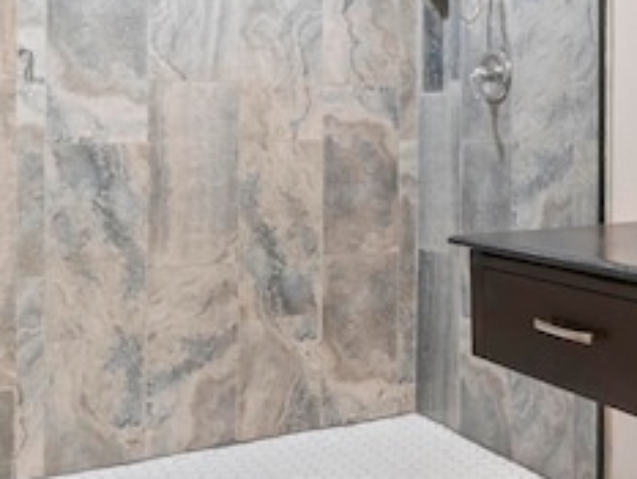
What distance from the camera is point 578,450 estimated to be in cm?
266

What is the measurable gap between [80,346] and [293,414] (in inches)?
29.9

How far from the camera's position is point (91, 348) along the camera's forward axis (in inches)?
119

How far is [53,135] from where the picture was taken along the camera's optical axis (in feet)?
9.55

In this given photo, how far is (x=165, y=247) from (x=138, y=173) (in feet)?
0.82

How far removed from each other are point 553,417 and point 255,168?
1235 millimetres

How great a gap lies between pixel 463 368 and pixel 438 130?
81 cm

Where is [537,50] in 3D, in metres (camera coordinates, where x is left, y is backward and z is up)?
(-0.65, -2.73, 0.56)

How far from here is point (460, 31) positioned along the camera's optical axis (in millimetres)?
3116

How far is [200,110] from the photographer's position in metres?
3.09

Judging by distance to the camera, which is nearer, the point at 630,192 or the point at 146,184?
the point at 630,192

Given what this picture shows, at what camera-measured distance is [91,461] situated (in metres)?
3.07

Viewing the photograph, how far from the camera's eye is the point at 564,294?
171 centimetres

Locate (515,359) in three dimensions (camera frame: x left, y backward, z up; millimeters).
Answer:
(-384, -1854, -229)

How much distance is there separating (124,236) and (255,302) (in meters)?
0.49

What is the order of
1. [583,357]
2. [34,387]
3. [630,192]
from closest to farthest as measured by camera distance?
[583,357], [630,192], [34,387]

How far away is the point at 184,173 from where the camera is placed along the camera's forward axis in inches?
122

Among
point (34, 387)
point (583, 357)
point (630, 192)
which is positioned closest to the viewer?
point (583, 357)

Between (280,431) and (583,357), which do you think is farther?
(280,431)

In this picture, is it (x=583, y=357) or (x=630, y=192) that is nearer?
(x=583, y=357)

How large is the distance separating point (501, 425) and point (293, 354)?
0.74 m

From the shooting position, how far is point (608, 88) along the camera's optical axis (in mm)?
2418

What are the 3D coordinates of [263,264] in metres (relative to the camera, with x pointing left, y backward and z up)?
(0.17, -3.25, -0.07)
